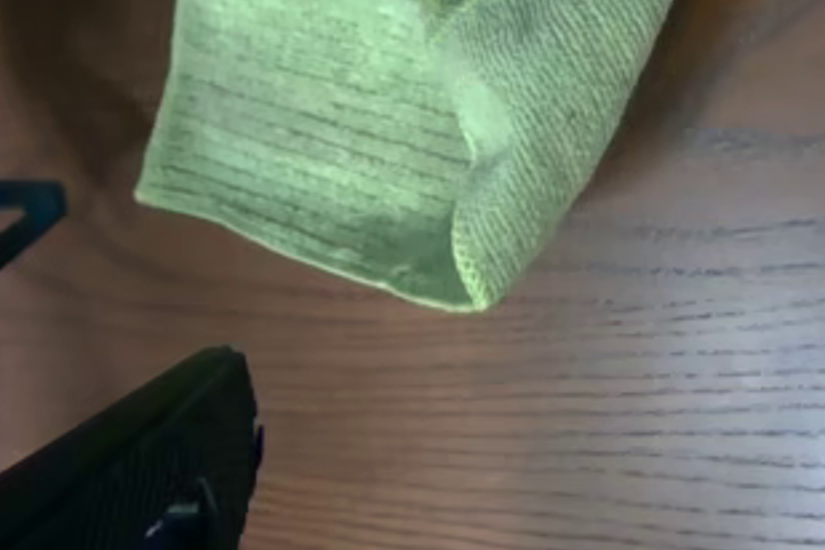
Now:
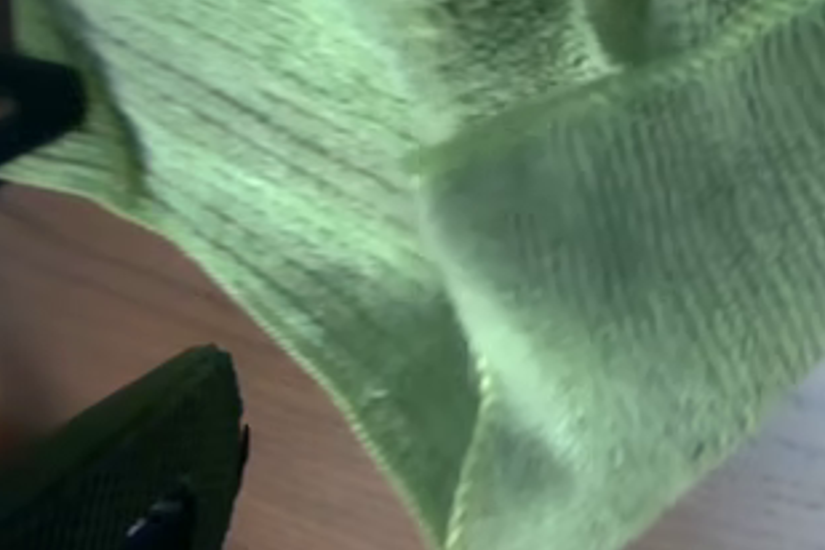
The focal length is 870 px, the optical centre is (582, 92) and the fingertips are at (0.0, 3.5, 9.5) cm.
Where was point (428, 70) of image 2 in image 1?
[435, 17]
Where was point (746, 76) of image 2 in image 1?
out of view
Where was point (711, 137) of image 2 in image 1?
out of view
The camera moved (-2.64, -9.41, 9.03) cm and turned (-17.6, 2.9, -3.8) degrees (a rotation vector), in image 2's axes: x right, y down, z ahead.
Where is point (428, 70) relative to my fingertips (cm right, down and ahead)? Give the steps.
Same point in image 1: (435, 17)
Lens distortion: small
Without the rotation = (435, 17) rotated by (17.6, -2.9, 3.8) degrees = (390, -284)
Shift in y = -284 − 70 = -354 px
Pixels from centre = -284 − 92 = -376 px
Depth = (focal length × move down − pixels from centre × move ahead) ÷ shift = (870 × (-9.41) − (-376) × 9.03) ÷ (-354) = (-8186.7 − (-3395.28)) ÷ (-354) = -4791.42 ÷ (-354) = 13.5 cm
Right of the camera = (x − centre x) × depth ÷ focal length = (428 − 582) × 13.5 ÷ 870 = -2.4 cm
Down from the camera = (y − centre y) × depth ÷ focal length = (70 − 92) × 13.5 ÷ 870 = -0.3 cm
From the fingertips = (right, down, depth) − fingertips = (-2.4, -0.3, 13.5) − (0.0, 3.5, 9.5) = (-2.4, -3.8, 4.0) cm
Between the fingers? no
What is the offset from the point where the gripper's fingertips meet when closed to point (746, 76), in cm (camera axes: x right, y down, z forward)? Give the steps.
Same point in image 1: out of view, so can't triangulate
Depth by eye ≈ 9.6 cm
Right of the camera = (x − centre x) × depth ÷ focal length = (746 − 582) × 9.6 ÷ 870 = 1.8 cm
Down from the camera = (y − centre y) × depth ÷ focal length = (76 − 92) × 9.6 ÷ 870 = -0.2 cm
From the fingertips = (right, down, depth) − fingertips = (1.8, -0.2, 9.6) − (0.0, 3.5, 9.5) = (1.8, -3.7, 0.1) cm
Between the fingers? no
